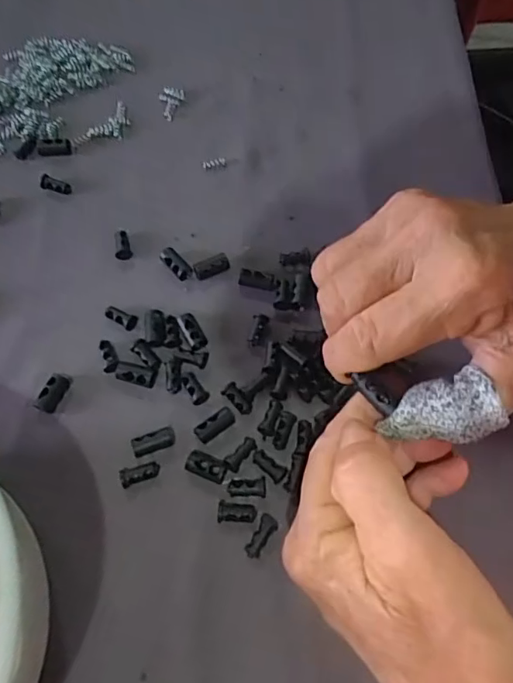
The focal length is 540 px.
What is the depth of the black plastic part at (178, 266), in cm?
29.1
